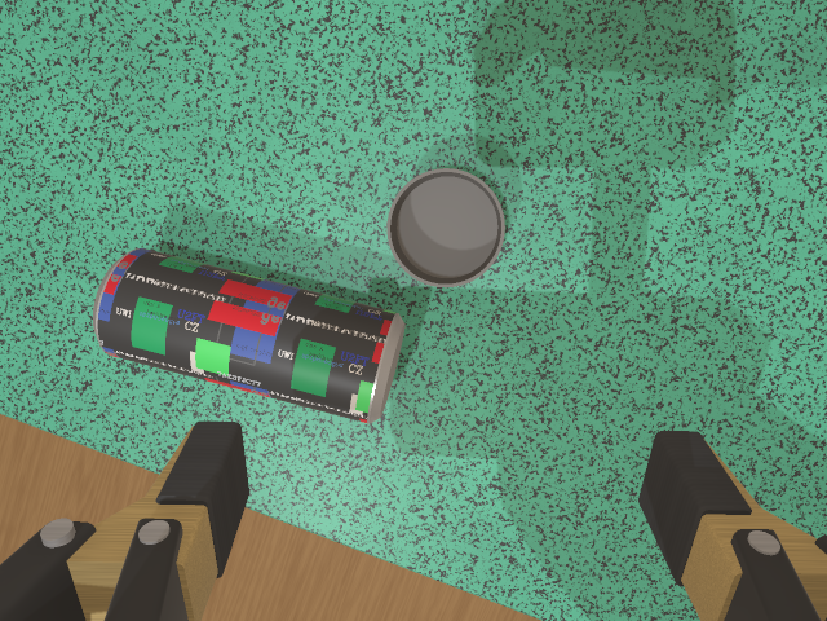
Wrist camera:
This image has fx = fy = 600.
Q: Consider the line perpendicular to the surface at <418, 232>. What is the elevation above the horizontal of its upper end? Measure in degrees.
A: 90°
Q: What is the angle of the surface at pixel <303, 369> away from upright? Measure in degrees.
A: 85°
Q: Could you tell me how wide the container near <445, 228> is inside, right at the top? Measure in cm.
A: 5.0 cm
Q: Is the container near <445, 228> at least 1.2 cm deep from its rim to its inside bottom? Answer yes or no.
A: yes
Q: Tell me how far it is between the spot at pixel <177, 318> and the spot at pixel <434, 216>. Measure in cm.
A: 12.6 cm
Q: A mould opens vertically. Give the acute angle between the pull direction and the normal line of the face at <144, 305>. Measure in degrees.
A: 16°
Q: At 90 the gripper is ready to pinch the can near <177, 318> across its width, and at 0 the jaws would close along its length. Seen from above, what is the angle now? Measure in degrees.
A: 12°
